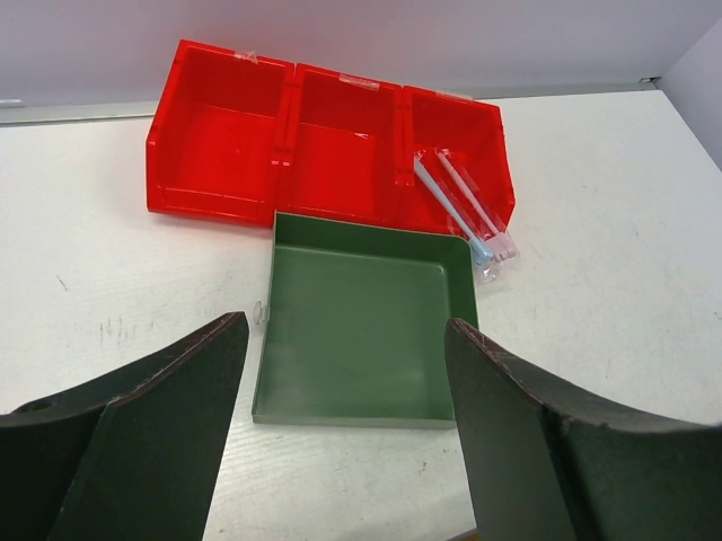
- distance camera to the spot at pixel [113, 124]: 486 millimeters
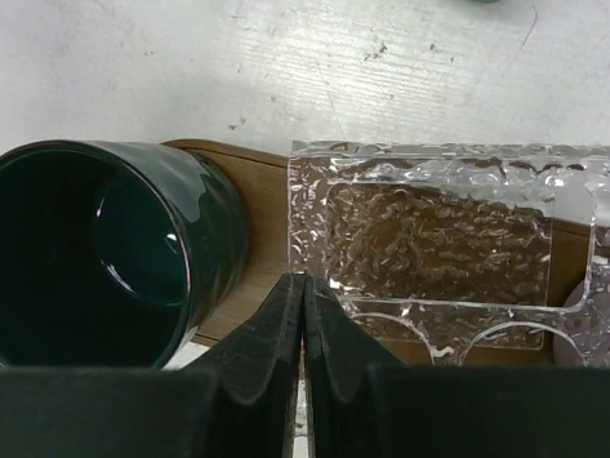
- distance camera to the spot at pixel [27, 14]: 272 millimeters
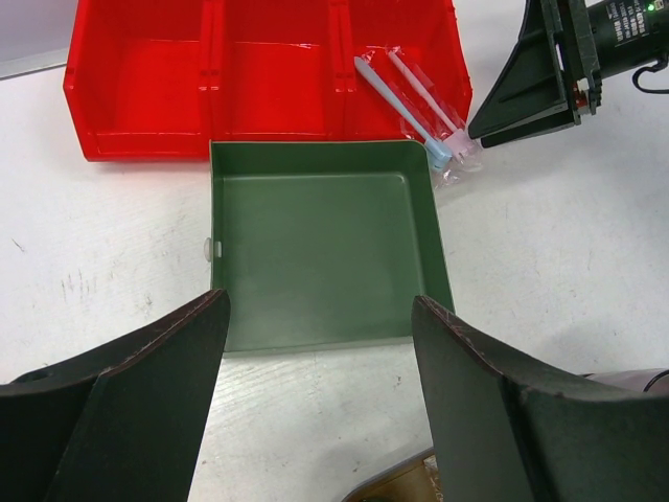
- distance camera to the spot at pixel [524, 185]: 450 millimeters
